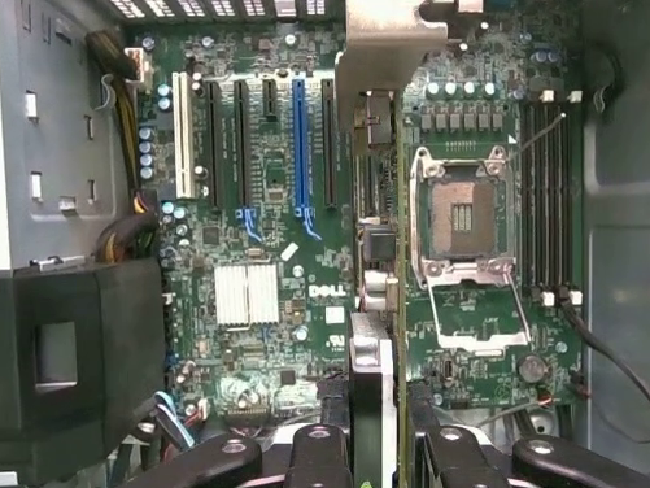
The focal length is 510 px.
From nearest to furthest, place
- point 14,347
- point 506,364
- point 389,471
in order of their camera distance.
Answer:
point 389,471 < point 14,347 < point 506,364

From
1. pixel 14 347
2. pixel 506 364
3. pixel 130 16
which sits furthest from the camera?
pixel 506 364

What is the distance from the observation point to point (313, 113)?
1.196 feet

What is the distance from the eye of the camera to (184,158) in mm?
355

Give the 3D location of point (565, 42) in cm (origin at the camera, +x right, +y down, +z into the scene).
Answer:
(17.6, -14.8, 36.4)

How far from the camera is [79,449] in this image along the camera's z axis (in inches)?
9.99

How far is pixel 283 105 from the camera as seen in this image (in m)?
0.365

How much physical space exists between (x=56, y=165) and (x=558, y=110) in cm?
32.8

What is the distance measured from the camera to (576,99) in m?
0.346

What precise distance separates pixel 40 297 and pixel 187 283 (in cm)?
14.1

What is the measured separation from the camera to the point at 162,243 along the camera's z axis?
14.60 inches

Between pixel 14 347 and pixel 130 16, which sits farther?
pixel 130 16

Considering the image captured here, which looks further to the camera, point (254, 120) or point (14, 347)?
point (254, 120)

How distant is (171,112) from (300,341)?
7.37 inches

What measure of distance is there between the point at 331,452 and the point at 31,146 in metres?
0.223

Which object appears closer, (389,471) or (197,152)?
(389,471)

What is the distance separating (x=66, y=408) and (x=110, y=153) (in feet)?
0.549

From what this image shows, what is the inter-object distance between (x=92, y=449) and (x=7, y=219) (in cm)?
12.0

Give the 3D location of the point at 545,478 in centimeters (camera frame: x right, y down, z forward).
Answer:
(4.1, 4.4, 9.3)

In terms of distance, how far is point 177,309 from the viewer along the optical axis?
1.228ft

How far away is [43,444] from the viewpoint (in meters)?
0.240

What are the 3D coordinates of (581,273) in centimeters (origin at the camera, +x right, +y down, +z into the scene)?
(19.1, 2.2, 37.1)

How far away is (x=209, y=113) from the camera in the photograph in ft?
1.187
